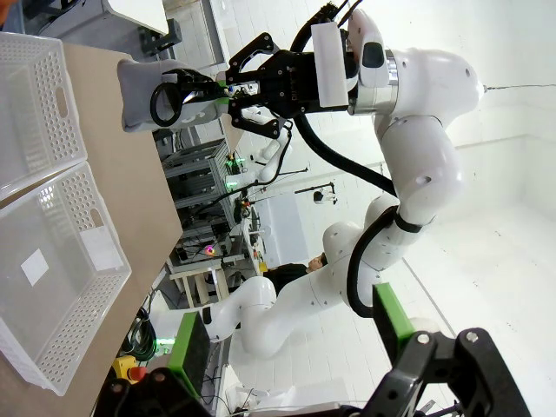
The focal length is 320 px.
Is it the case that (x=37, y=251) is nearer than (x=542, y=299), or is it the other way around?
(x=37, y=251)

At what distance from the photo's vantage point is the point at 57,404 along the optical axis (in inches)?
12.14

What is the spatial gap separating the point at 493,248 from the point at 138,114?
4.317 metres

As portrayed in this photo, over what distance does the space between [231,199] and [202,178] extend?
1.150 ft

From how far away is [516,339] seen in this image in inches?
83.81

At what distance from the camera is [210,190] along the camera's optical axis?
8.509 ft

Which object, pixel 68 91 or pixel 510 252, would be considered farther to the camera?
pixel 510 252

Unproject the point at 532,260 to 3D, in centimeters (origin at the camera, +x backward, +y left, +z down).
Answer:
(-289.1, -304.6, 56.2)

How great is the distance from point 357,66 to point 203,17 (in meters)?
3.683

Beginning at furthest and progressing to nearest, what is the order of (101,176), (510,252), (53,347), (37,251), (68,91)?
(510,252) → (101,176) → (68,91) → (37,251) → (53,347)

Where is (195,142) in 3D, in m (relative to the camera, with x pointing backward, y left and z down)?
(-3.788, 1.043, -0.880)

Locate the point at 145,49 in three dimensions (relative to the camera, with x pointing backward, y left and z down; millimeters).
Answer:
(-2769, 1378, -1693)

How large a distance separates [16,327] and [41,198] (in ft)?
0.671

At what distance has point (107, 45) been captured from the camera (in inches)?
82.23

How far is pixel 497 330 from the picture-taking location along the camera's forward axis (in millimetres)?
2334

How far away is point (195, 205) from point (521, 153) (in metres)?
4.734

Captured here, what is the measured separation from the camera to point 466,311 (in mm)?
2730

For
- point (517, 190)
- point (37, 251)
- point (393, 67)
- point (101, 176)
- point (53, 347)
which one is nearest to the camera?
point (393, 67)

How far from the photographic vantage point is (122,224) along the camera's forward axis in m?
0.643

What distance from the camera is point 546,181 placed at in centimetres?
335.7

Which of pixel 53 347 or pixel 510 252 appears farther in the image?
pixel 510 252

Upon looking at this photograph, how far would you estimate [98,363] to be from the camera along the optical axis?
43.9 centimetres

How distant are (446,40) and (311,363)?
417.5cm
